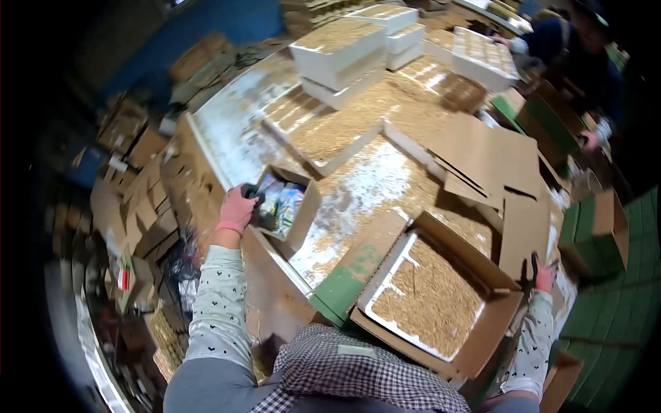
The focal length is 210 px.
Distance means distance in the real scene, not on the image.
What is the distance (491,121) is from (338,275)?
0.846 metres

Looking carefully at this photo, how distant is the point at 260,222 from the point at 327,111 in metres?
0.403

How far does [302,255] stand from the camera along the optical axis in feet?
1.850

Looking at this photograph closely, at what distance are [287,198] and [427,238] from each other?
0.374m

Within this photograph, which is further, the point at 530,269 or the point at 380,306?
the point at 530,269

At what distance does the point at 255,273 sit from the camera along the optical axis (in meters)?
1.424

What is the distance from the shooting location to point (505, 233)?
479 millimetres

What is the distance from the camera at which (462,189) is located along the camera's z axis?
50.6cm

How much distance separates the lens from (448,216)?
572mm

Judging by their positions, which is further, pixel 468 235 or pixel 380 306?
pixel 468 235

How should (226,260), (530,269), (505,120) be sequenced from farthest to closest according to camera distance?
(505,120)
(530,269)
(226,260)

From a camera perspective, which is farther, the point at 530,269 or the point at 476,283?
the point at 530,269

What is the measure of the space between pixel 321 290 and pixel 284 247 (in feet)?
0.556

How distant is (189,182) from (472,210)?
2.253 m

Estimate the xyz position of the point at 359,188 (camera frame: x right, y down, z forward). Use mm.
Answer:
(21, -68, 616)

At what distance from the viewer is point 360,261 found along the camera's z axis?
48.3 centimetres

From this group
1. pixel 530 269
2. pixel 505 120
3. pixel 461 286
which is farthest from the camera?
pixel 505 120

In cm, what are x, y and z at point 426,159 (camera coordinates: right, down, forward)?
(21.8, -15.3, 57.9)

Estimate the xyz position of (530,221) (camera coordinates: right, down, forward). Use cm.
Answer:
(52.3, 2.7, 45.6)

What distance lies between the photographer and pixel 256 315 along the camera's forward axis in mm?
1313

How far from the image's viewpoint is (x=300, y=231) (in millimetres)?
560

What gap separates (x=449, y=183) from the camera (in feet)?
1.692

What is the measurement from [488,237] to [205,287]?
0.717 m
